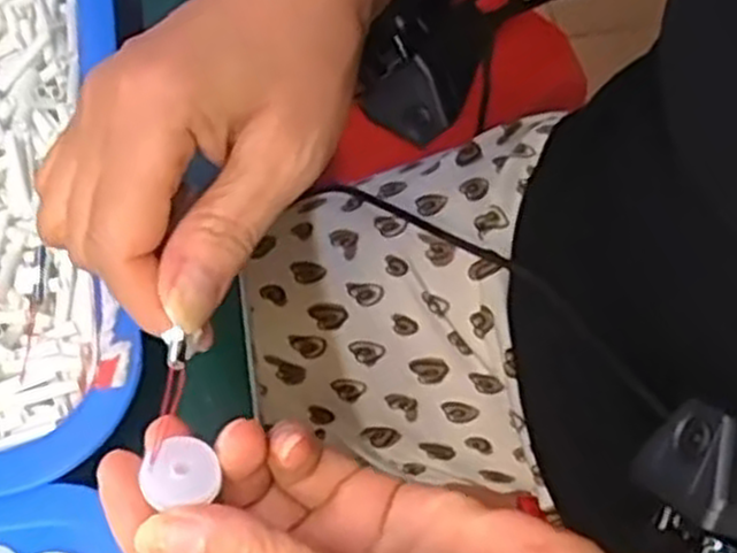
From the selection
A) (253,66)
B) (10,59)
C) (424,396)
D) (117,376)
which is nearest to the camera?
(253,66)

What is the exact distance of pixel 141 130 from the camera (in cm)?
23.2

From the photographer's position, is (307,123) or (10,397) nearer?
(307,123)

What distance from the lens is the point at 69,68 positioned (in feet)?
1.169

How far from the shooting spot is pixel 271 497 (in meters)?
0.260

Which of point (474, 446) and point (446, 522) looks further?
point (474, 446)

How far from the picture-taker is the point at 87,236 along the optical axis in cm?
24.5

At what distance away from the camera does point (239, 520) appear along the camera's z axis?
0.218m

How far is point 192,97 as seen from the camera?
23.6 cm

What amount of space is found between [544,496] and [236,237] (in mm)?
274

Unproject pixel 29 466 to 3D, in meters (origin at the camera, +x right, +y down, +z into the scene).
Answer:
(-0.109, 0.061, 0.276)

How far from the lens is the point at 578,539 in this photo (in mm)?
231

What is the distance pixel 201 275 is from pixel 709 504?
0.145 metres

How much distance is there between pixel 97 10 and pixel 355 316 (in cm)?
21.1

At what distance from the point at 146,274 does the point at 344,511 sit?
0.290 ft

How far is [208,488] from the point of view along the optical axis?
228 mm

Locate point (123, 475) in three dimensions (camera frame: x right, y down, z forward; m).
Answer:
(-0.065, 0.053, 0.230)

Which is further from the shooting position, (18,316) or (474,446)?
(474,446)

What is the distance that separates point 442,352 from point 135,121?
28.9 centimetres

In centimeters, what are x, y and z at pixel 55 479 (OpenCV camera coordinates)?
(-9.9, 6.5, 27.3)

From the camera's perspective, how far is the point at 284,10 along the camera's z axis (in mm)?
255

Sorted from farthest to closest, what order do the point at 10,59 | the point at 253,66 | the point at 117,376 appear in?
the point at 10,59 > the point at 117,376 > the point at 253,66

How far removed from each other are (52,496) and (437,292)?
0.264 metres
